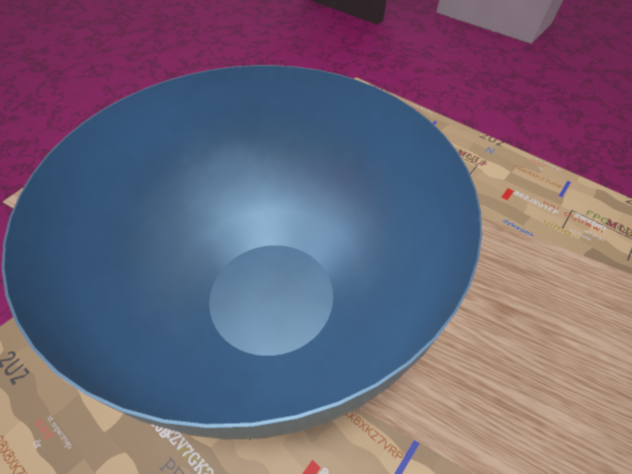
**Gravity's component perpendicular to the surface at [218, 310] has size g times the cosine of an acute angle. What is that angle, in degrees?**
0 degrees

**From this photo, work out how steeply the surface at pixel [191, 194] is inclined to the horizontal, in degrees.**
56 degrees

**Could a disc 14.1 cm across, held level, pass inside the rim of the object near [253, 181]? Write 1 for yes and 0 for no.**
1

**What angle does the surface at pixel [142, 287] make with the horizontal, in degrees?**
45 degrees

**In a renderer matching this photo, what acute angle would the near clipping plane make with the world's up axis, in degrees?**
53 degrees

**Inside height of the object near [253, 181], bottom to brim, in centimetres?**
13.6 cm

